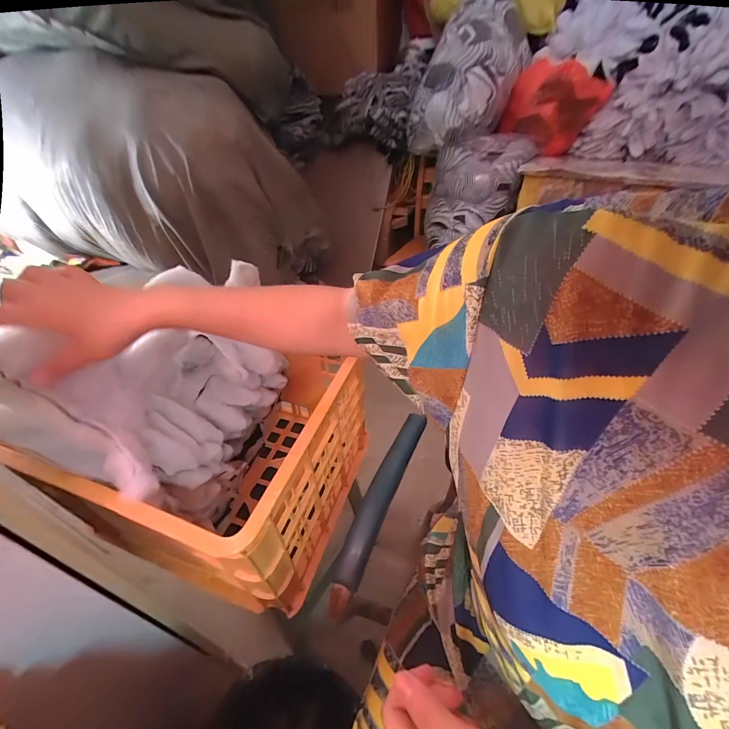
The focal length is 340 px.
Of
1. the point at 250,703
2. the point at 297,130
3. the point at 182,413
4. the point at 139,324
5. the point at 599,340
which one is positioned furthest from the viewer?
the point at 297,130

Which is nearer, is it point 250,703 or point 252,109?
point 250,703

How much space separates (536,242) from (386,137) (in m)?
1.671

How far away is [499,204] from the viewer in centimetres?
128.4

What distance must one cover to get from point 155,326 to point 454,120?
1290mm

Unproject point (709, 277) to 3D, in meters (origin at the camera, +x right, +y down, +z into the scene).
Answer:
(0.141, -0.036, 0.138)

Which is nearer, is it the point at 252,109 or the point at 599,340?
the point at 599,340

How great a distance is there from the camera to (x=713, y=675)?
153 mm

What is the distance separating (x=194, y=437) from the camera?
0.454m

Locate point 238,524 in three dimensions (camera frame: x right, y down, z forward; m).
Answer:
(-0.225, 0.287, 0.603)

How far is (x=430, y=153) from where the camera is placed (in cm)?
143.0

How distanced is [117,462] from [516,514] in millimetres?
376

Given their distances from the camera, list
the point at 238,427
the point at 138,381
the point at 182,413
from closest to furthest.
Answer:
the point at 138,381
the point at 182,413
the point at 238,427

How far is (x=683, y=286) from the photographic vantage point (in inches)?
5.62

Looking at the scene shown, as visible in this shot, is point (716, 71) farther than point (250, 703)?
Yes

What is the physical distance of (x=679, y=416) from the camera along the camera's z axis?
0.472ft

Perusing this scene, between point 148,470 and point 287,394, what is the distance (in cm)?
37.6

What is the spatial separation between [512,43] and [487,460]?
5.094ft

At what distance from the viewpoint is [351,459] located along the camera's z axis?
660mm

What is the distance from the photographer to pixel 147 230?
1.024m

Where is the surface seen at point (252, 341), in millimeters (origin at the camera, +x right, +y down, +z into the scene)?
(-125, -26, 376)

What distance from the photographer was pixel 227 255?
115.7 cm

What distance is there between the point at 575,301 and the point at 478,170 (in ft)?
4.304
